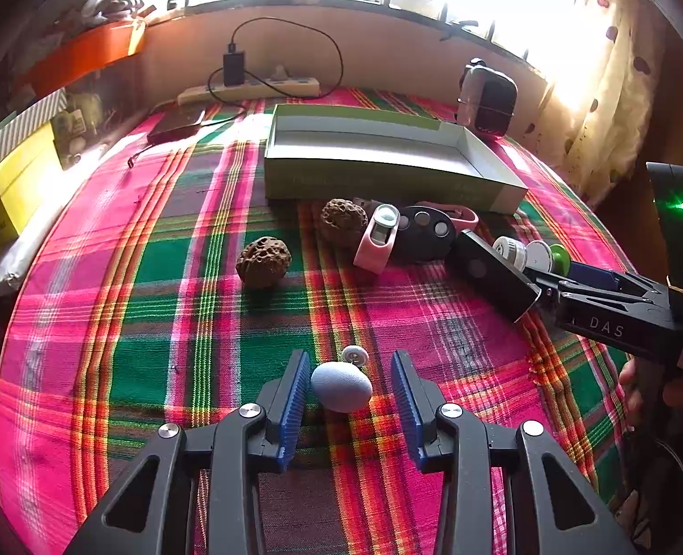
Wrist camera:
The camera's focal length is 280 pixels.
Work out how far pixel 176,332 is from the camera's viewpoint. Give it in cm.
It's about 12.7 cm away.
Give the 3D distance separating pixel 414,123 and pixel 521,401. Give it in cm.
I get 31.5 cm.
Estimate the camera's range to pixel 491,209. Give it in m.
About 0.233 m from the camera.
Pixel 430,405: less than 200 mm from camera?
yep
